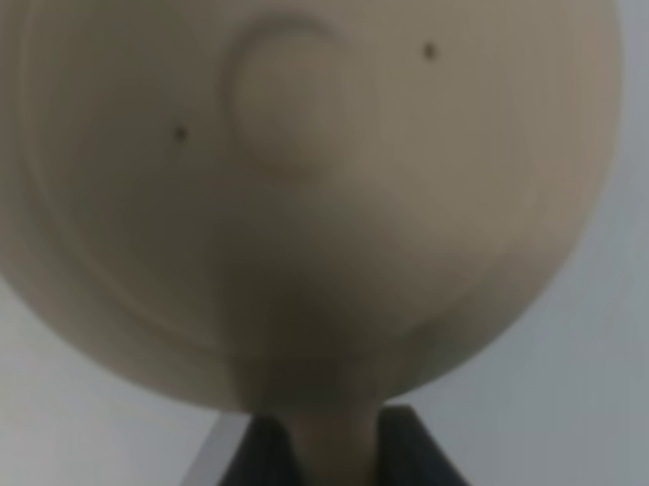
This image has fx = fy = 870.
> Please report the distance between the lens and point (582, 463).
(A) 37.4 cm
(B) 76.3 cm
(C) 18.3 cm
A
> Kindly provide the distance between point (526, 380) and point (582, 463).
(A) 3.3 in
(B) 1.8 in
B
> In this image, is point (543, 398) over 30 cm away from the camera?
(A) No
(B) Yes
B
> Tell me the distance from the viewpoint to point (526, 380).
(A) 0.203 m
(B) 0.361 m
B
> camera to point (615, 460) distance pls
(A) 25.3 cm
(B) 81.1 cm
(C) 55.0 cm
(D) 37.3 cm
D
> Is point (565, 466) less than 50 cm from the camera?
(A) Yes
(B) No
A
